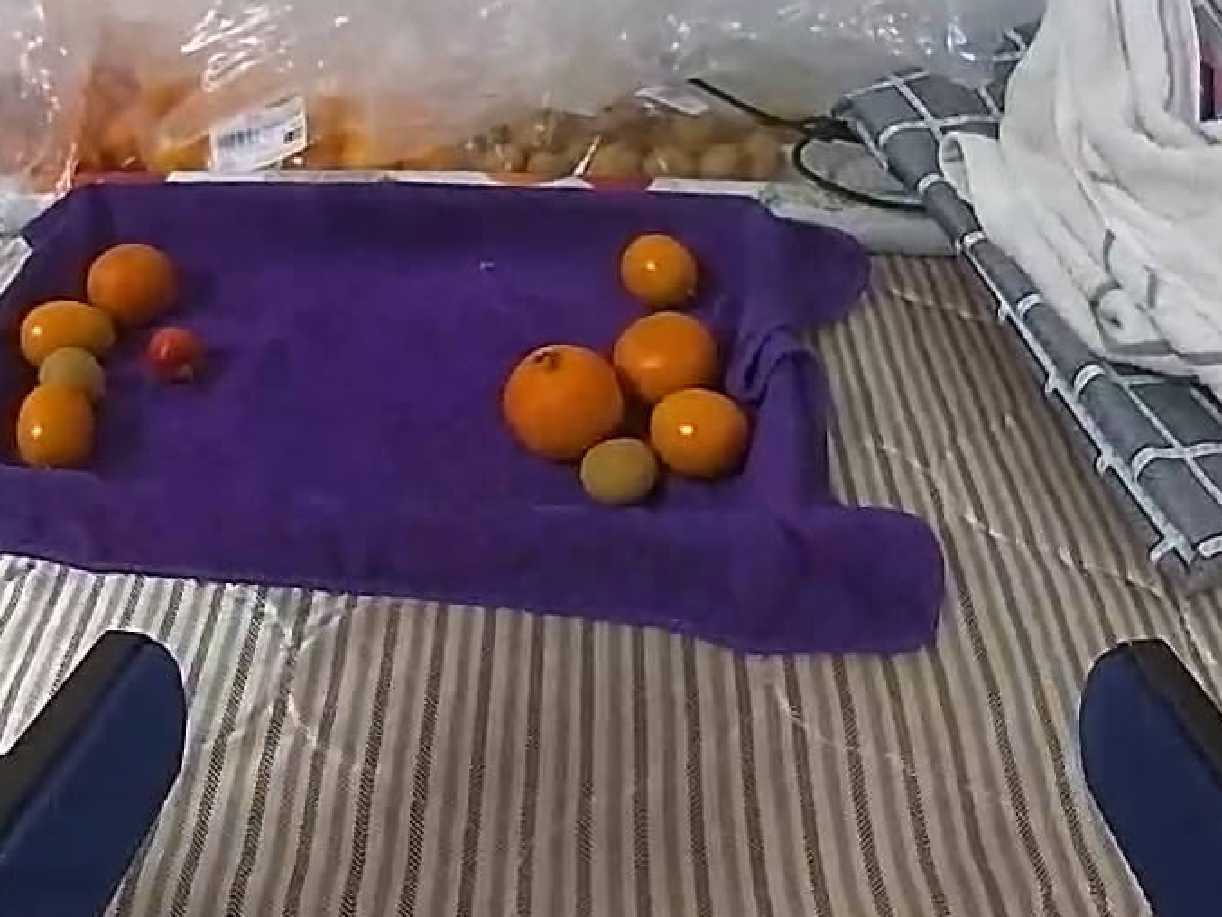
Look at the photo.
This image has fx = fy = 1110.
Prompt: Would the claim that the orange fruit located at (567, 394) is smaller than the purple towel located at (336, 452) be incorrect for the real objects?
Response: no

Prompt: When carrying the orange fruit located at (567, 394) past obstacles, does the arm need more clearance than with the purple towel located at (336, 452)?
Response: no

